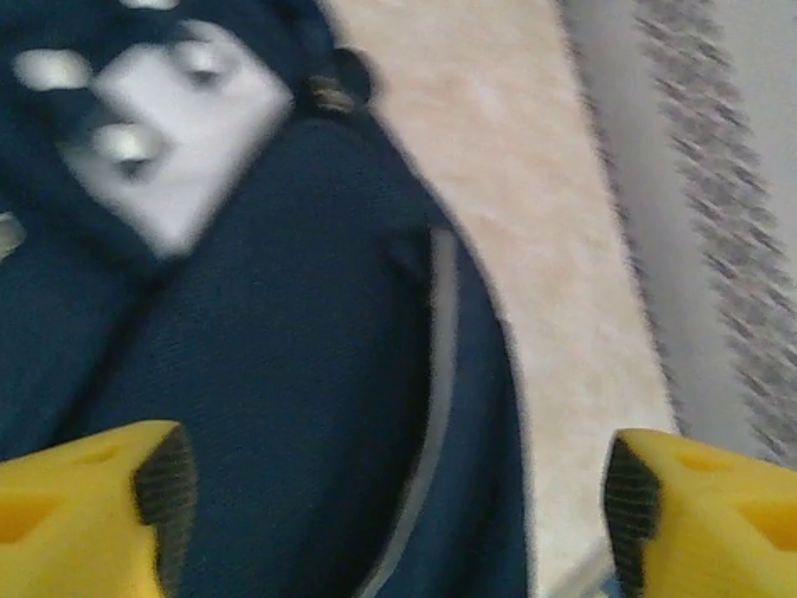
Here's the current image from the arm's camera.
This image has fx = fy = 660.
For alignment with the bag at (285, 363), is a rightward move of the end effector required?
No.
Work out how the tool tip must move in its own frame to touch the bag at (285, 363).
4.5 cm left; 9.6 cm down; 14.2 cm forward.
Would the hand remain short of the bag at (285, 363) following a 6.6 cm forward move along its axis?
Yes.
